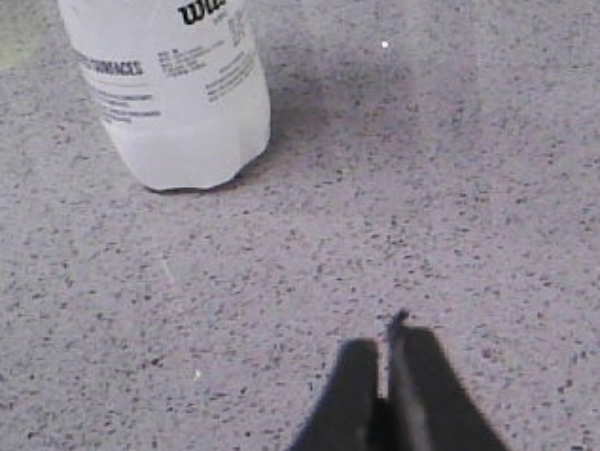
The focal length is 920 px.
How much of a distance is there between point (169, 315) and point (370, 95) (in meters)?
0.150

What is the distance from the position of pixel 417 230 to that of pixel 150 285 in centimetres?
10.3

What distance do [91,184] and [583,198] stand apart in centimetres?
21.2

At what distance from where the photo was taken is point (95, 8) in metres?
0.330

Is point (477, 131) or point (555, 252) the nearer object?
point (555, 252)

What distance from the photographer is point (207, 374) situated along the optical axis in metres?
0.320

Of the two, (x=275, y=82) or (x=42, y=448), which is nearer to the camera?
(x=42, y=448)

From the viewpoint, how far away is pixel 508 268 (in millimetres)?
330

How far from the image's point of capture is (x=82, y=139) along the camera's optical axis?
449mm

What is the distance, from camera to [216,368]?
321 mm

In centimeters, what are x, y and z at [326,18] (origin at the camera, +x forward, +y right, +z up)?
(49.9, 1.4, 11.3)

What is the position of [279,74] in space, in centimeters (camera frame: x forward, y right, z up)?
(46.2, -1.1, 7.5)

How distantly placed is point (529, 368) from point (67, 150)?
0.248 meters

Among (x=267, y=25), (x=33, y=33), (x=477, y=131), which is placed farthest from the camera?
(x=33, y=33)

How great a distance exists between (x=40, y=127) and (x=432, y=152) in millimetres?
197

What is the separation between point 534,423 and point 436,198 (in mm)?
113

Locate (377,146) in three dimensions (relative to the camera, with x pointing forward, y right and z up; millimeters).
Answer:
(400, 34, 34)

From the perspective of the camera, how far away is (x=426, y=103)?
41.8cm

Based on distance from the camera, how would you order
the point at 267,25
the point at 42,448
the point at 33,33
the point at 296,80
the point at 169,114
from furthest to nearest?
the point at 33,33 > the point at 267,25 > the point at 296,80 > the point at 169,114 > the point at 42,448

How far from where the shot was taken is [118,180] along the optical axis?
416 millimetres

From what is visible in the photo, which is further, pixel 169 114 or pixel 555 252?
pixel 169 114

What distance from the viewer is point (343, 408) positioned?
9.5 centimetres

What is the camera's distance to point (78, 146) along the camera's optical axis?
0.445 meters
